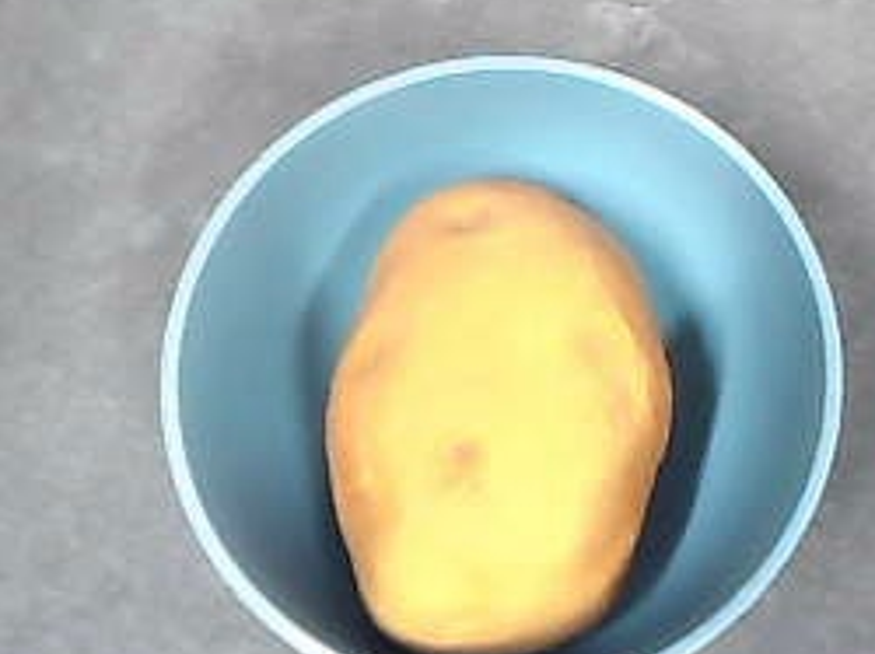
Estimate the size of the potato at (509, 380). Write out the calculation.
True span ~ 8.7 cm
Opposite edges: (430, 647), (563, 198)
Span in the image = sqrt((563 - 430)**2 + (647 - 198)**2) = 468 px
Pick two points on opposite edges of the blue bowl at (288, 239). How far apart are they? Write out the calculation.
True span ~ 11.9 cm
Opposite edges: (162, 384), (838, 384)
Span in the image = 838 - 162 = 676 px
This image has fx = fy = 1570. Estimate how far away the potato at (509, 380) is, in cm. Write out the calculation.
Distance from the camera = focal length * true span / span in the image = 1570 * 8.7 / 468 = 29.2 cm
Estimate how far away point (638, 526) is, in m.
0.29
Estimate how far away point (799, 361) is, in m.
0.29
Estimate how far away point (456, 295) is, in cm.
28.5
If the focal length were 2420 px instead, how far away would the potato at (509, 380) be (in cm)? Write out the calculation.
Distance from the camera = focal length * true span / span in the image = 2420 * 8.7 / 468 = 45.0 cm
